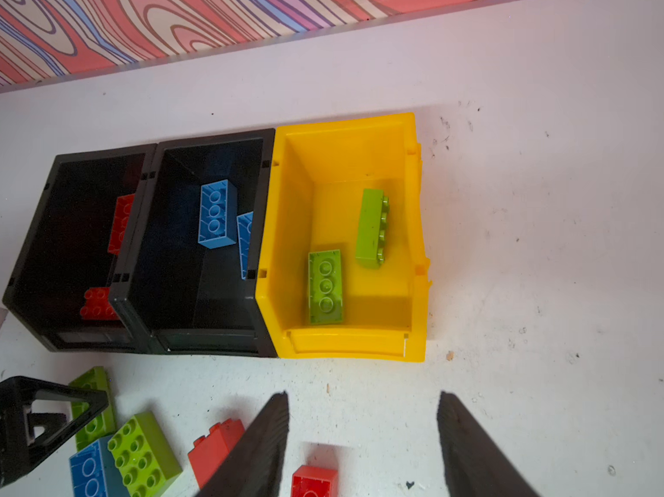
Prompt: Give the up/down error between the gripper's forward axis and the small green brick seen at (146,462), measured in the wrist camera view. In inches, please. Roughly is fine.
Response: down by 7 inches

Prompt: Does the extended centerline of the gripper come within 2 inches of the yellow bin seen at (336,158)? Yes or no?
Response: yes

Prompt: how far sideways is the blue lego seen at (218,195) from the tool tip
In inches, please. Roughly is fine.
Response: left by 6 inches

Prompt: The small green brick seen at (146,462): still ahead of the fingertips after they advance 7.1 inches in the direction they face? Yes or no?
Response: no

